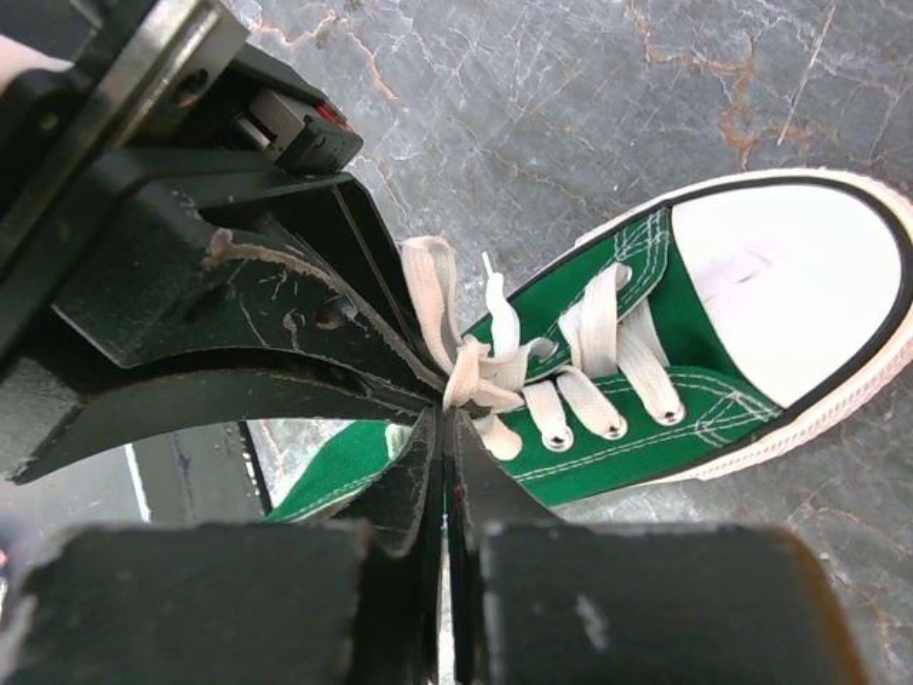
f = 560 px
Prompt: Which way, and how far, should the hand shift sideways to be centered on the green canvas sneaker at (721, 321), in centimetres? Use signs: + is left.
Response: -8

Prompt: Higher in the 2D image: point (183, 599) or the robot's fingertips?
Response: the robot's fingertips

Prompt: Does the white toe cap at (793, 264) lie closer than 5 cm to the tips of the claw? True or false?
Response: false

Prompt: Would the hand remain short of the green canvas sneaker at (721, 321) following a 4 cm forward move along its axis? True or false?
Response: false

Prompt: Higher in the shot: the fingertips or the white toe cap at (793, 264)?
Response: the white toe cap at (793, 264)

